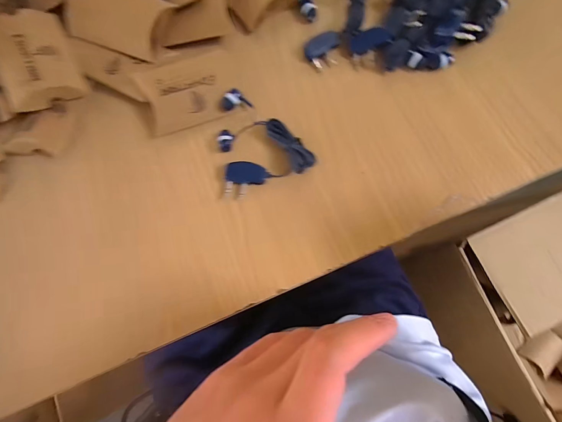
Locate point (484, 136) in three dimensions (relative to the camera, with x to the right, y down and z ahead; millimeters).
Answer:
(179, -66, 243)

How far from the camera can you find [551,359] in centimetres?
47.2

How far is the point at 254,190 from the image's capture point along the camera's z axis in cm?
23.4

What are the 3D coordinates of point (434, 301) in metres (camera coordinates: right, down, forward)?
(0.297, 0.175, 0.537)

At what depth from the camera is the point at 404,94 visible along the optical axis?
252mm

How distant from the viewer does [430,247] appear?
516mm

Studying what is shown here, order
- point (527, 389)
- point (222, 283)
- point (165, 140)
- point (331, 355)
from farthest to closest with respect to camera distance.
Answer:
point (527, 389)
point (165, 140)
point (222, 283)
point (331, 355)

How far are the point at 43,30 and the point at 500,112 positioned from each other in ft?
1.336

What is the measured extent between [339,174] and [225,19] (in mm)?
179

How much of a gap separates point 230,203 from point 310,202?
6.8 centimetres

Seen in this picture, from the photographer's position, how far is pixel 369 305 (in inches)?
14.80

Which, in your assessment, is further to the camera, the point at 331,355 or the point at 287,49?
the point at 287,49

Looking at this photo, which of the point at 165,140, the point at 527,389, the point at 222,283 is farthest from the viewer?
the point at 527,389

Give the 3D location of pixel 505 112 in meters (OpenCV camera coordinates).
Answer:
(0.199, -0.088, 0.246)

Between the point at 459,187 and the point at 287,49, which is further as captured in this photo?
the point at 287,49

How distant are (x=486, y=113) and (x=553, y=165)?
6.8cm

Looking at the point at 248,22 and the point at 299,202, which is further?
the point at 248,22

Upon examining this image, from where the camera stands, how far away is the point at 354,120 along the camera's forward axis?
24.9cm

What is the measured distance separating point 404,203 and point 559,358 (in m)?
0.514

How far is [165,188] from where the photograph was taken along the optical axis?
0.243 m

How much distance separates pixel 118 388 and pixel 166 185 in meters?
0.704

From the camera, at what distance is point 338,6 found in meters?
0.271

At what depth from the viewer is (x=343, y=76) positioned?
256mm
